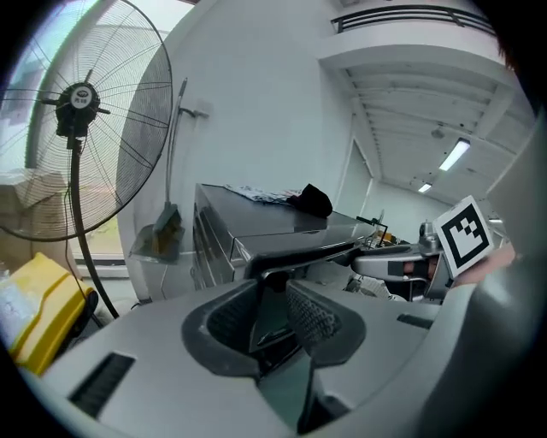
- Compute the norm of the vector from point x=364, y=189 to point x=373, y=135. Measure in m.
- 2.34 meters
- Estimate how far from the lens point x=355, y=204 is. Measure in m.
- 3.95 meters
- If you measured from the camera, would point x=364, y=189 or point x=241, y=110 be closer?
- Point x=241, y=110
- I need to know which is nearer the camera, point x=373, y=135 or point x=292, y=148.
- Point x=292, y=148
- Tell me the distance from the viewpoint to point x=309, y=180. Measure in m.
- 1.44 meters
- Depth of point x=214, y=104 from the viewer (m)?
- 0.58 meters
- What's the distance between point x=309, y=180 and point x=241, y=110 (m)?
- 1.01 meters
